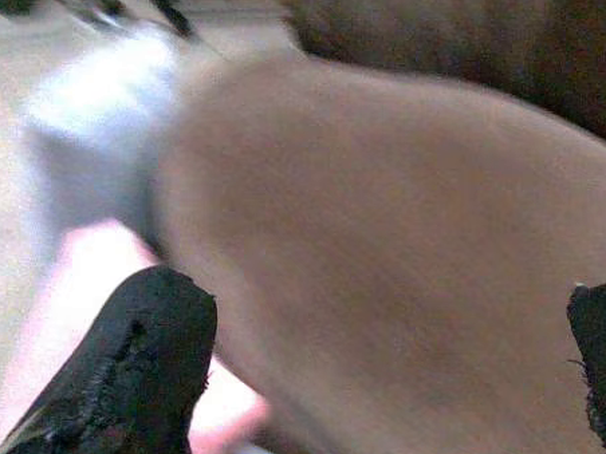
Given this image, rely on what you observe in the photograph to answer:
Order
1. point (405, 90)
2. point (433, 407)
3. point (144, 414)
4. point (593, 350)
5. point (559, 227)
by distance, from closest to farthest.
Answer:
point (144, 414), point (593, 350), point (433, 407), point (559, 227), point (405, 90)

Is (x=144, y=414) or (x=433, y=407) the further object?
(x=433, y=407)

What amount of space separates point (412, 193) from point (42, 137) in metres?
0.33

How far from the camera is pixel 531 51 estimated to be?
665mm

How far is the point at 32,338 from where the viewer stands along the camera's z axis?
0.47 meters

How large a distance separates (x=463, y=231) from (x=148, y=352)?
36.2cm

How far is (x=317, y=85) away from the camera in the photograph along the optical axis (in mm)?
577

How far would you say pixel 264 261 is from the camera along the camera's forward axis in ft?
1.28

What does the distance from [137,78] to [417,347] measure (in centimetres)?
43.1

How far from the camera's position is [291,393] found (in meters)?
0.34

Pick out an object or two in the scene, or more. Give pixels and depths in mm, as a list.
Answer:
- sofa seat (432, 281): 367 mm

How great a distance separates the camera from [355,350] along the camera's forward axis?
0.34 m

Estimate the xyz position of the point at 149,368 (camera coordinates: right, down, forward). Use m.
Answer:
(-0.019, 0.018, 0.070)

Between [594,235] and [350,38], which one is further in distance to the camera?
[350,38]

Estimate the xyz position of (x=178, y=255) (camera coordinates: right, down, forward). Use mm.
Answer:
(-94, 22, 428)

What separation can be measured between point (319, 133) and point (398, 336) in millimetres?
220

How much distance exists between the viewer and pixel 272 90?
56.4cm

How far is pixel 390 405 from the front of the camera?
31.6cm
